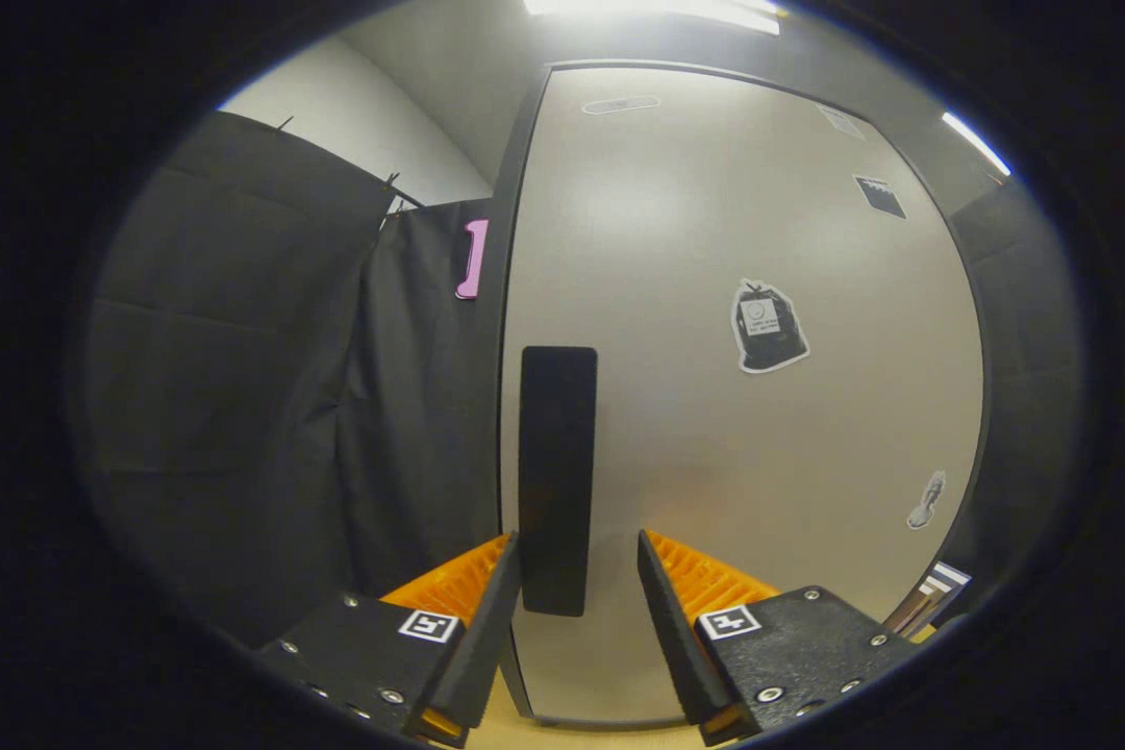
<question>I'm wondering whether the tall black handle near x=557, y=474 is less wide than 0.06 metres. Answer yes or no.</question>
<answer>Yes.</answer>
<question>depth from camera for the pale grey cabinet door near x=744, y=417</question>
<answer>Depth: 15.0 centimetres.</answer>
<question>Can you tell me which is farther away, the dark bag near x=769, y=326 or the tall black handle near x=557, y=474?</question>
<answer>The dark bag lies farther out.</answer>
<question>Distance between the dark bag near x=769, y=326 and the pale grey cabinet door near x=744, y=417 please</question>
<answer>It's about 5.4 centimetres.</answer>
